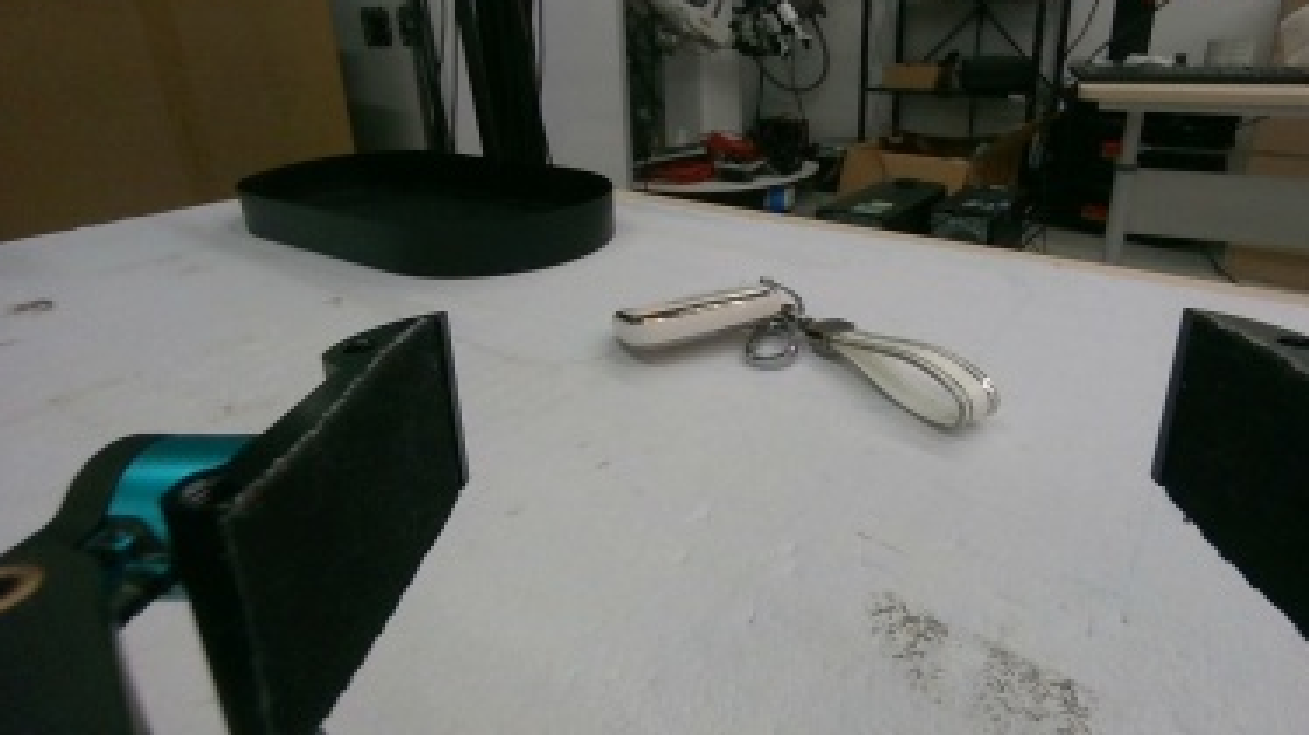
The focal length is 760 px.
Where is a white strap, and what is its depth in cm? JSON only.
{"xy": [967, 400], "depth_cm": 24.6}
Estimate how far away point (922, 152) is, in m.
2.772
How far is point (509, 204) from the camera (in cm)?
55.6
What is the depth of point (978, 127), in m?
3.095
